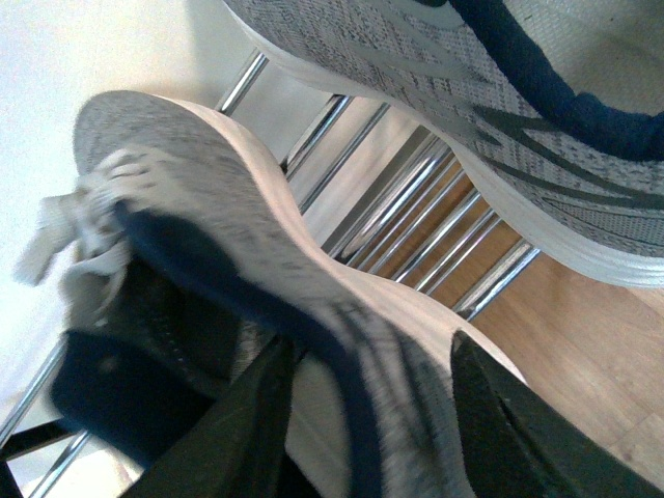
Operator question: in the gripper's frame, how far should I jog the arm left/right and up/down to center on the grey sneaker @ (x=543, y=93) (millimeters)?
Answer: right by 31 millimetres and up by 57 millimetres
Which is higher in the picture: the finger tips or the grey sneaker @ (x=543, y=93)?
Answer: the grey sneaker @ (x=543, y=93)
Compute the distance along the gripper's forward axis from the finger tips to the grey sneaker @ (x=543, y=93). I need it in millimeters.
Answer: 5 millimetres
